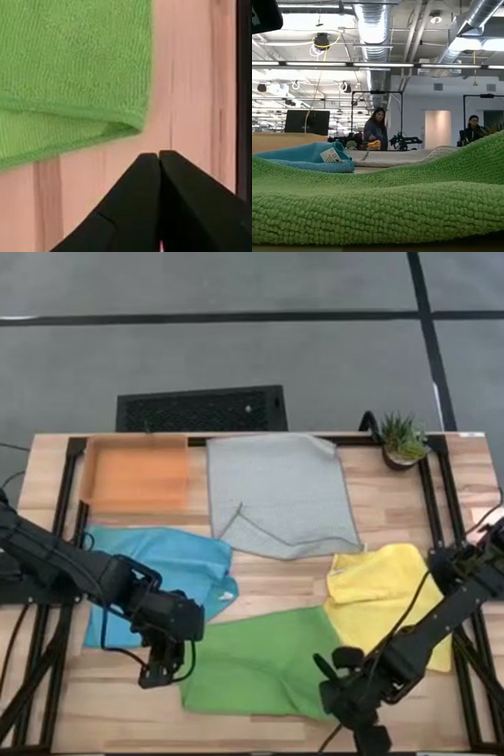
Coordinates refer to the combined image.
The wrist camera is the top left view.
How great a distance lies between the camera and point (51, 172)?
0.260 meters

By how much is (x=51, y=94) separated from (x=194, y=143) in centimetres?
10.3

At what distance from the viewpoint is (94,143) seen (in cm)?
26.8

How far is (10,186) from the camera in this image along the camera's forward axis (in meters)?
0.250

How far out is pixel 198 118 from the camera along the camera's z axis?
30.2 centimetres

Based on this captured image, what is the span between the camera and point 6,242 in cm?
25.2

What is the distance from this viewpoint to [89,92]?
26.4 cm

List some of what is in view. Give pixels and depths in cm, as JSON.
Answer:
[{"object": "black frame rail", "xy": [247, 45], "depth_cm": 31.5}]

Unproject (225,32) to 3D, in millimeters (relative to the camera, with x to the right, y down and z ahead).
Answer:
(66, -63, 304)

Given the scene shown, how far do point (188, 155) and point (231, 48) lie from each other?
0.253 feet

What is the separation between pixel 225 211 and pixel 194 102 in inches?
8.99

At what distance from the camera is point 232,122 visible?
315 millimetres

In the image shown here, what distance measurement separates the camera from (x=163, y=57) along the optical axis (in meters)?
0.285

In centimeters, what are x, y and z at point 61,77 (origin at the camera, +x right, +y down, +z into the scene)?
(-3.6, -2.8, 25.5)

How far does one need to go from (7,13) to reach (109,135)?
90 mm
